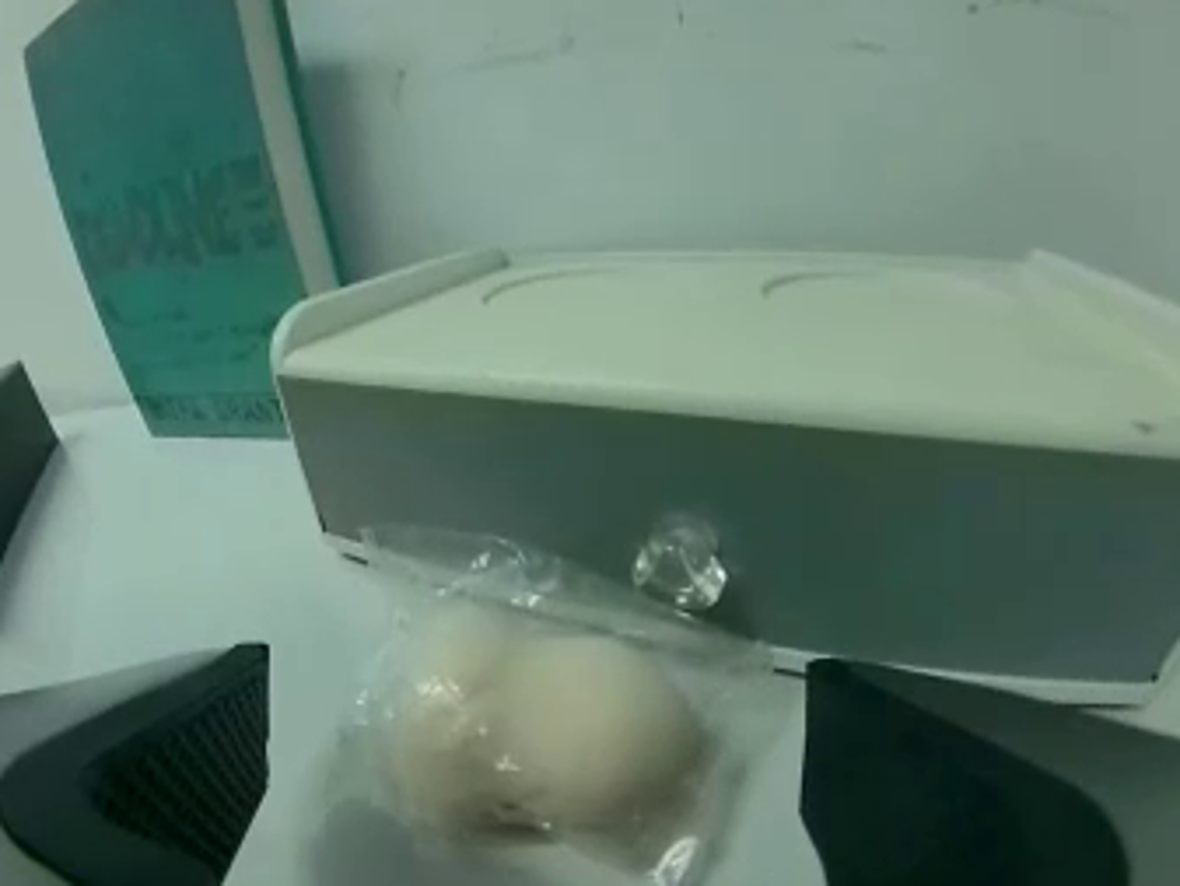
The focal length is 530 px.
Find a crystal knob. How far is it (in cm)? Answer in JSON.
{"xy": [681, 558], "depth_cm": 10.5}
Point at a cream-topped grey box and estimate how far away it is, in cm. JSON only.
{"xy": [782, 450], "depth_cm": 9.1}
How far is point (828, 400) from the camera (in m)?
0.088
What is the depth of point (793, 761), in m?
0.095
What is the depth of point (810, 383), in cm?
9.4
